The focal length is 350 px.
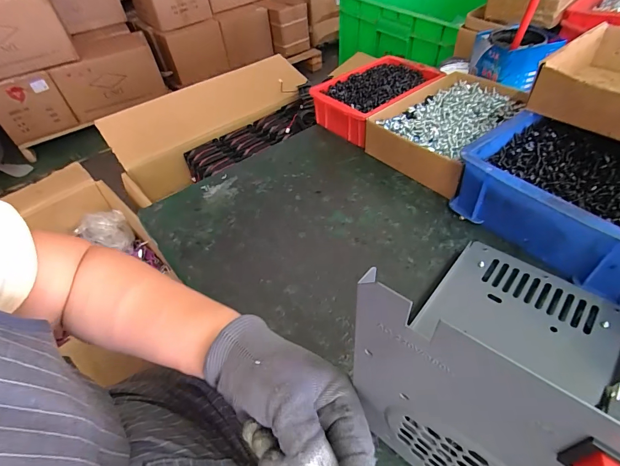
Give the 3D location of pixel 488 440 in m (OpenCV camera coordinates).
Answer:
(0.080, 0.093, 0.156)

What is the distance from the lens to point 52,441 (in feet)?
0.62

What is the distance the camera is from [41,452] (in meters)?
0.18

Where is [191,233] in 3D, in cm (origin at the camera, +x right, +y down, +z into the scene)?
(-15.0, 0.1, 43.9)

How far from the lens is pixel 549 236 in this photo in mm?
352

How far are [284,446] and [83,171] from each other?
0.87m

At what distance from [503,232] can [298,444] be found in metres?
0.33

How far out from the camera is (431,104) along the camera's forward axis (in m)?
0.55

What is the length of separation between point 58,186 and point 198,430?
699 mm

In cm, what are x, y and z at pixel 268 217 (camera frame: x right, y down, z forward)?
(-5.4, -2.1, 45.5)

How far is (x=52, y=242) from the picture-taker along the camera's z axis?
0.30m

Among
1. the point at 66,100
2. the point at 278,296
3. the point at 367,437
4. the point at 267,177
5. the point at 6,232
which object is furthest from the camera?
the point at 66,100

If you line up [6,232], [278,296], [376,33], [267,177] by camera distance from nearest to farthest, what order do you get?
[6,232] → [278,296] → [267,177] → [376,33]

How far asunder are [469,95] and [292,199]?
331 millimetres

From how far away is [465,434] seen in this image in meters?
0.17

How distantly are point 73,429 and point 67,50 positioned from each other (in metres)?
2.20

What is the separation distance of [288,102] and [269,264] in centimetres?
64.7

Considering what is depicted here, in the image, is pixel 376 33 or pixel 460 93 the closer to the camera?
pixel 460 93

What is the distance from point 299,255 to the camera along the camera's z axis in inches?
16.04

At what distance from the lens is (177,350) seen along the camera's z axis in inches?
10.22

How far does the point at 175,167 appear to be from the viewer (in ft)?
2.77

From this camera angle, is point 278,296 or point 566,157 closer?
point 278,296

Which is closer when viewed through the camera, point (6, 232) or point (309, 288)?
point (6, 232)
